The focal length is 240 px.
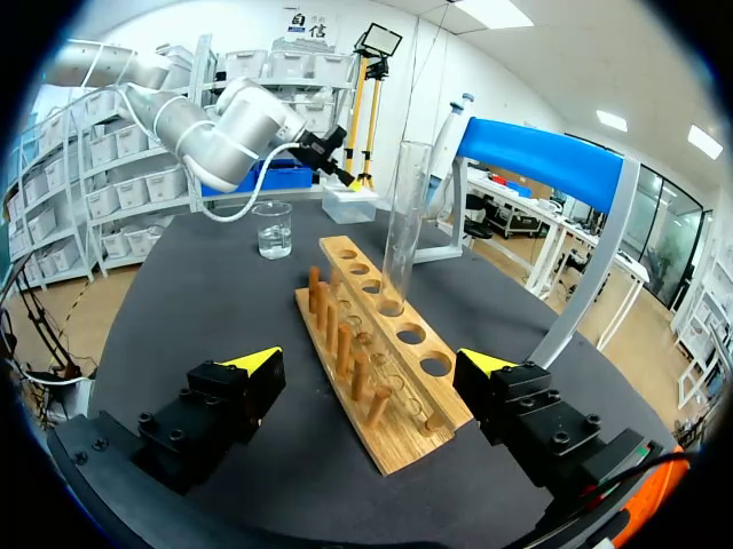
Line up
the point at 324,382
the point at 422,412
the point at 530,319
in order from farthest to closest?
the point at 530,319 → the point at 324,382 → the point at 422,412

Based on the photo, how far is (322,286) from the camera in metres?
0.228

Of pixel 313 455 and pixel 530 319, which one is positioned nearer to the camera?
pixel 313 455

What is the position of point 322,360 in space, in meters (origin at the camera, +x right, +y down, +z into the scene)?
(-0.049, 0.093, 0.224)

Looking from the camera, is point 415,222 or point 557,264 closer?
point 415,222

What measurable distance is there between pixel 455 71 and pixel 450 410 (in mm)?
3365

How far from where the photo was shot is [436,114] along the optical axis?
7.821 feet

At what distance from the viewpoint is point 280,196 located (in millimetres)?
1906

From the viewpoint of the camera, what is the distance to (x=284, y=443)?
5.95 inches

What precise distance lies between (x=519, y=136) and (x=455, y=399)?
11.58 inches

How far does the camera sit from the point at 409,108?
221.0 cm

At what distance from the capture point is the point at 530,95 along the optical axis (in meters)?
2.724

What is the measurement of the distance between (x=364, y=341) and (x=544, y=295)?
6.955ft

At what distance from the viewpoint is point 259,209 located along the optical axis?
1.196 feet

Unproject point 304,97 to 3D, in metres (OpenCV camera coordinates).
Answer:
(-0.462, -1.164, 1.314)

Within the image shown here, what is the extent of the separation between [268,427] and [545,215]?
72.49 inches

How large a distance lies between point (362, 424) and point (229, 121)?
0.414 meters

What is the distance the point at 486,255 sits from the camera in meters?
2.409

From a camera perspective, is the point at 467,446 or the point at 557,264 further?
the point at 557,264

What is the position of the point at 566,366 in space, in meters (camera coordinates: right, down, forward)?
(0.273, 0.139, 0.235)

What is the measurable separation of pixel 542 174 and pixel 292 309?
0.343m

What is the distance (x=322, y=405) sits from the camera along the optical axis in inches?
7.51

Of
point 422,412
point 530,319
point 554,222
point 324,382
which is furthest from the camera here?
point 554,222
